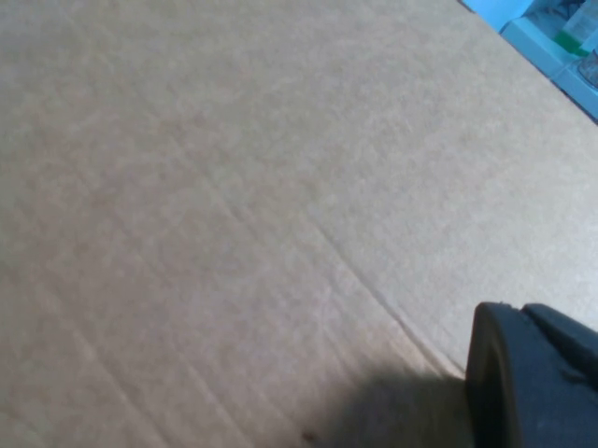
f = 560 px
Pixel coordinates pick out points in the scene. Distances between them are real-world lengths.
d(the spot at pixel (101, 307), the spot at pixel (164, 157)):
5 centimeters
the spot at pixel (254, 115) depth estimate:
18 centimeters
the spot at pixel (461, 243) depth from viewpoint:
19 centimeters
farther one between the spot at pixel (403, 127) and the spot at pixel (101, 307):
the spot at pixel (403, 127)
